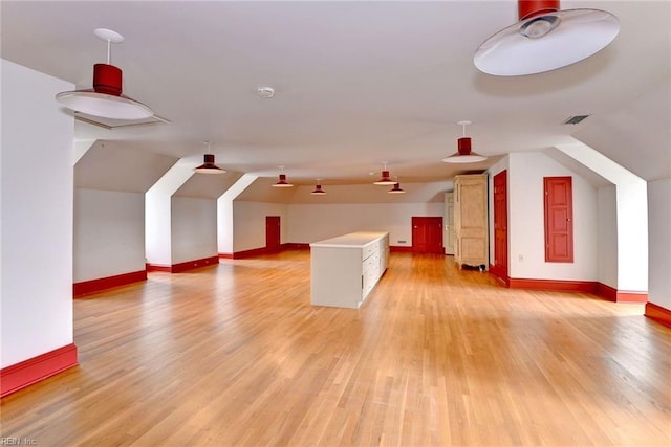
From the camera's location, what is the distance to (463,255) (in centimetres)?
778

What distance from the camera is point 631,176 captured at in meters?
4.73

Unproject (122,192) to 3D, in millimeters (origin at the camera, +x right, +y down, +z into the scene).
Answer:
(-4003, -590, 6180)

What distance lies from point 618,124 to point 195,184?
7.48 meters

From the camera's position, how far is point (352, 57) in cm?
226

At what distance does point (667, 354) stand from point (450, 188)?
7.83 meters

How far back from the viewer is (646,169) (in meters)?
3.87

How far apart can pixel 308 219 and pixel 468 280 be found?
747cm

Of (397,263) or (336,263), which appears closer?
(336,263)

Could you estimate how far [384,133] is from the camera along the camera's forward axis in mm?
4375

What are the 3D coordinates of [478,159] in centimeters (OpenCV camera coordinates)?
(161, -72, 370)

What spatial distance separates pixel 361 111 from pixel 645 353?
358 cm

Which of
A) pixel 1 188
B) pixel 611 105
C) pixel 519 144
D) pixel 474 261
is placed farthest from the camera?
pixel 474 261

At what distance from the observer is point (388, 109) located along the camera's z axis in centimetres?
337

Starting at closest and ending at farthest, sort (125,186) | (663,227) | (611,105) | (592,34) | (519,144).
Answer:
(592,34), (611,105), (663,227), (519,144), (125,186)

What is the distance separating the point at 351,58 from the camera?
2.27 metres

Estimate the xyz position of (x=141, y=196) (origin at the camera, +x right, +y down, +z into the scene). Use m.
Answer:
(-3.90, -0.55, 6.60)

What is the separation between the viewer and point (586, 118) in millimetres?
3721

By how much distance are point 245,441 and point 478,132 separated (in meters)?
4.22

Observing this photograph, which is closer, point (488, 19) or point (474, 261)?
point (488, 19)

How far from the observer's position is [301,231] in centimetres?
1310

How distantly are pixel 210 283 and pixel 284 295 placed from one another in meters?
1.92

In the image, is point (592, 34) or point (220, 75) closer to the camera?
point (592, 34)
